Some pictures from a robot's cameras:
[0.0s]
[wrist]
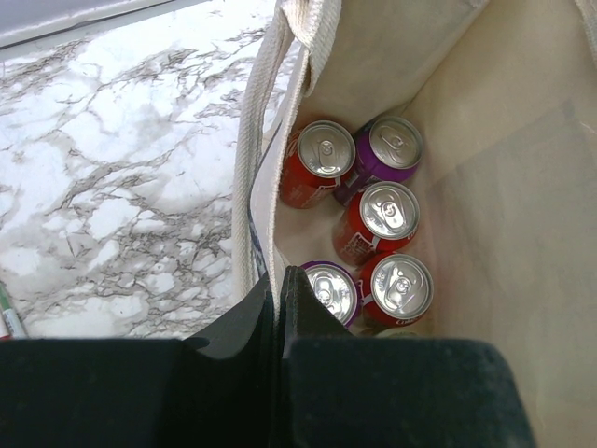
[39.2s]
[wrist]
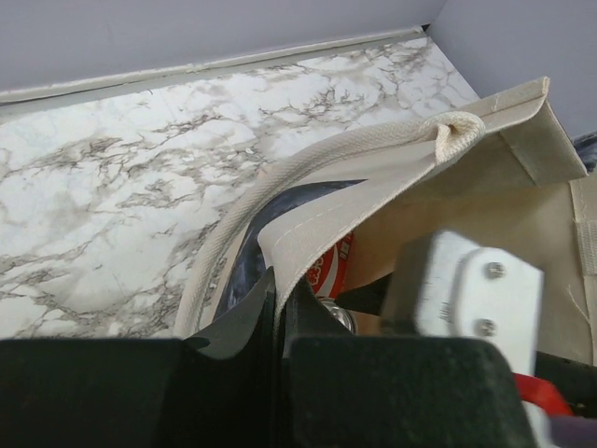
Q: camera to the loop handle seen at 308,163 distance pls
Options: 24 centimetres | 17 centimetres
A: 17 centimetres
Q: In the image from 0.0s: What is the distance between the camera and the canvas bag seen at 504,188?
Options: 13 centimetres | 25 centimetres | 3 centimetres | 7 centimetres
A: 25 centimetres
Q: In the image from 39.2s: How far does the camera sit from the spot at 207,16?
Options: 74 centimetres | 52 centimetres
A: 52 centimetres
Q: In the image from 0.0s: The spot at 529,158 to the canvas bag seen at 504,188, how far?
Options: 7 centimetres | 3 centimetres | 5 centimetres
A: 3 centimetres
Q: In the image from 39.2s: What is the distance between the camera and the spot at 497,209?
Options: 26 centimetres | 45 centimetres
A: 26 centimetres
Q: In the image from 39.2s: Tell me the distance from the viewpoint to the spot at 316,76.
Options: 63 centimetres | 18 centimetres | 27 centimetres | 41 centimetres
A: 63 centimetres
